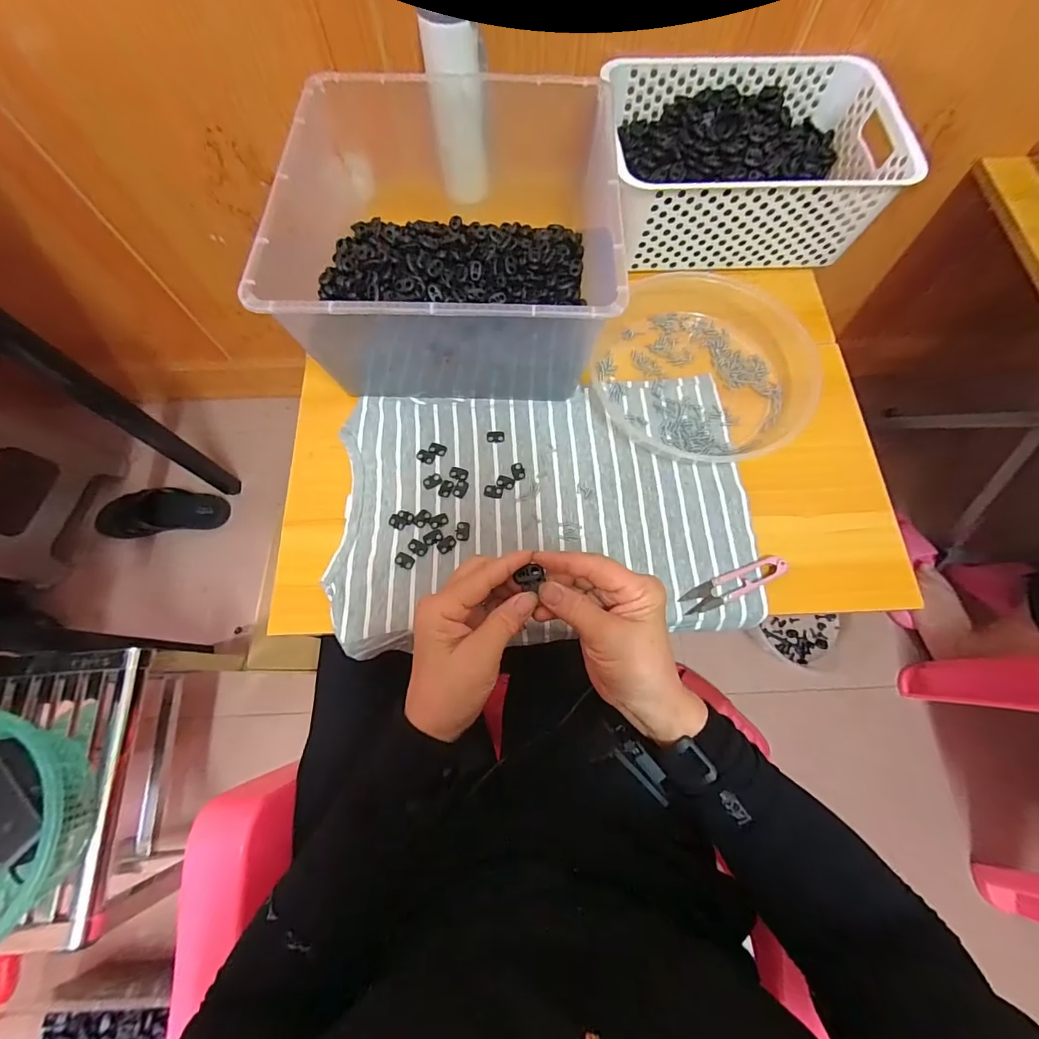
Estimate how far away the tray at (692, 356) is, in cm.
48.6
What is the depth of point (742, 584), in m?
0.41
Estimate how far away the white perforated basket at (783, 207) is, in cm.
52.5
